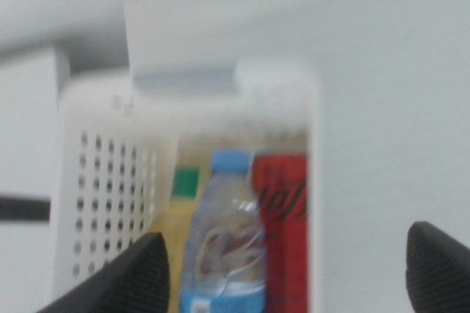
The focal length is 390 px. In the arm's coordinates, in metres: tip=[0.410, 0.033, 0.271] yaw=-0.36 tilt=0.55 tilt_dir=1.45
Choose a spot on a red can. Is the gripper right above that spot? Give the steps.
Red can: pixel (285, 218)
Where the gripper would land: (325, 234)
Gap right in the image ≈ -0.027 m
Gap up in the image ≈ 0.014 m
Image right, in the arm's axes = (cos(yaw), sin(yaw)) = (cos(-0.36), sin(-0.36)) = (0.936, -0.352)
Image up, in the arm's axes = (-sin(yaw), cos(yaw)) = (0.352, 0.936)
Move = gap right × image right + gap up × image up = -0.027 × (0.936, -0.352) + 0.014 × (0.352, 0.936) = (-0.020, 0.023) m
Goal = tip + move = (0.410, 0.033) + (-0.020, 0.023) = (0.390, 0.056) m
Length of the move = √((-0.020)² + 0.023²) = 0.030 m
Lined up (within 0.02 m)? 0.030 ≥ 0.02, so no
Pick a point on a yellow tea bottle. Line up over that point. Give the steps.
Yellow tea bottle: pixel (180, 204)
Where the gripper would land: (325, 234)
Gap right in the image ≈ -0.123 m
Gap up in the image ≈ 0.029 m
Image right, in the arm's axes = (cos(yaw), sin(yaw)) = (cos(-0.36), sin(-0.36)) = (0.936, -0.352)
Image up, in the arm's axes = (-sin(yaw), cos(yaw)) = (0.352, 0.936)
Move = gap right × image right + gap up × image up = -0.123 × (0.936, -0.352) + 0.029 × (0.352, 0.936) = (-0.105, 0.070) m
Goal = tip + move = (0.410, 0.033) + (-0.105, 0.070) = (0.305, 0.103) m
Length of the move = √((-0.105)² + 0.070²) = 0.126 m
Lined up before the move (within 0.02 m)? 0.126 ≥ 0.02, so no
